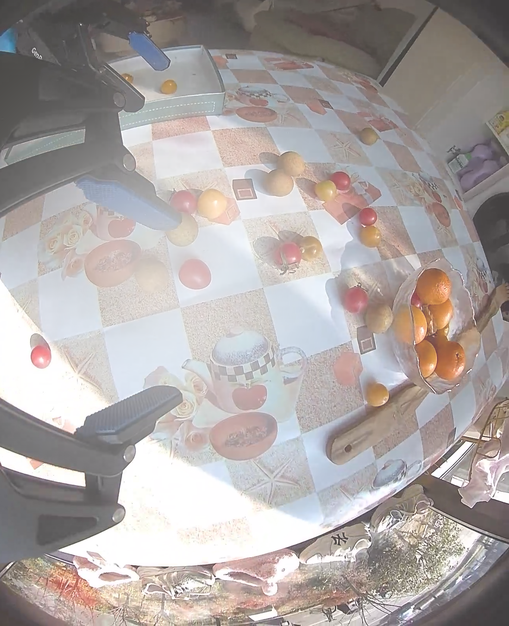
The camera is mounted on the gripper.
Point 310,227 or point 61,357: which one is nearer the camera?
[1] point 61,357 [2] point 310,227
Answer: 1
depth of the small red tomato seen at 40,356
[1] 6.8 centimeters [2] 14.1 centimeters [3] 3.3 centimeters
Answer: 2
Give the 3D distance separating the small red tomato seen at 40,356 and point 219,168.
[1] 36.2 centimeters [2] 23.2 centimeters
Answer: 2
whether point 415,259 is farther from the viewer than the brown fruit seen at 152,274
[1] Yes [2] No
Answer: 1
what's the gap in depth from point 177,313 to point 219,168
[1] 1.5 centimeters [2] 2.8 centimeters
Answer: 2
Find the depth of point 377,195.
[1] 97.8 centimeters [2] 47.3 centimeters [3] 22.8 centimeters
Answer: 3
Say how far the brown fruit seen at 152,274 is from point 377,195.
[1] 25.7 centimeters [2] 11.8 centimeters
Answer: 1
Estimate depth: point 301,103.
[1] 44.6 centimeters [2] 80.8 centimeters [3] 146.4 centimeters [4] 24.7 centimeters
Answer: 4
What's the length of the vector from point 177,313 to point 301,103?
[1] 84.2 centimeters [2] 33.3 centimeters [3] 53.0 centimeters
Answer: 2
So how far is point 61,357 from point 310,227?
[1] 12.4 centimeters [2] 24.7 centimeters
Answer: 2
